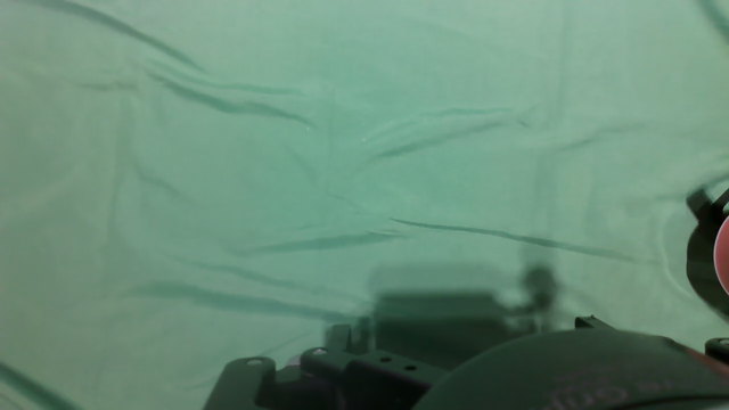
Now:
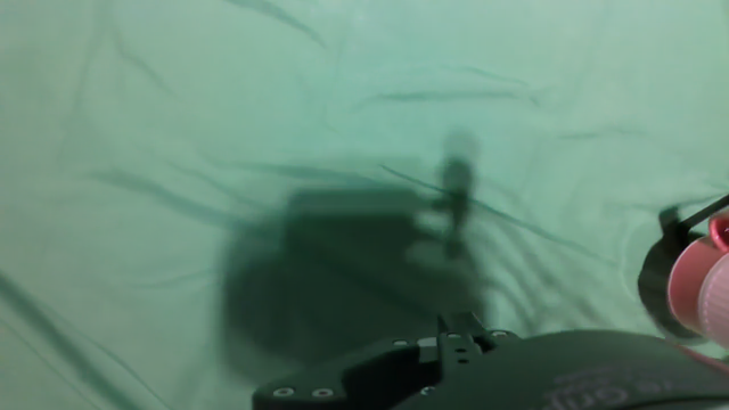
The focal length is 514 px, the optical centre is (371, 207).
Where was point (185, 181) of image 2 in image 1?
[215, 276]
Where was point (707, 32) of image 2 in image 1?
[672, 16]
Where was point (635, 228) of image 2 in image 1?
[665, 220]
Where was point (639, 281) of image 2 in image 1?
[689, 274]
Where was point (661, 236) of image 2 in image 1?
[696, 222]
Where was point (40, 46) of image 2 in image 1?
[72, 186]
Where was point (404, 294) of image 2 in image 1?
[448, 341]
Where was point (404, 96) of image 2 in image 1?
[397, 149]
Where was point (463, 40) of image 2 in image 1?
[437, 86]
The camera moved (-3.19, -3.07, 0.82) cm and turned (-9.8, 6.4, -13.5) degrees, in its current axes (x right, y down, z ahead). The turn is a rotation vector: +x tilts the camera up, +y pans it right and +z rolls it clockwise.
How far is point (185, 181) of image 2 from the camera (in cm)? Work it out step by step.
In image 1: (215, 276)
Lens distortion: small
Without the rotation = (215, 276) rotated by (9.8, -6.4, 13.5) degrees = (149, 143)
Disparity in y = 143 - 181 = -38 px
Pixels from centre = 143 - 207 = -64 px
Depth = (focal length × move down - pixels from centre × move ahead) / disparity = (514 × (-3.07) - (-64) × 0.82) / (-38) = (-1577.98 - (-52.48)) / (-38) = -1525.5 / (-38) = 40.1 cm
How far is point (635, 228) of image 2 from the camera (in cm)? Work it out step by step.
In image 1: (665, 220)
Lens distortion: small
Without the rotation = (665, 220) rotated by (9.8, -6.4, 13.5) degrees = (593, 192)
Disparity in x = 593 - 635 = -42 px
Pixels from centre = 593 - 371 = 222 px
Depth = (focal length × move right - pixels from centre × move ahead) / disparity = (514 × (-3.19) - 222 × 0.82) / (-42) = (-1639.66 - 182.04) / (-42) = -1821.7 / (-42) = 43.4 cm
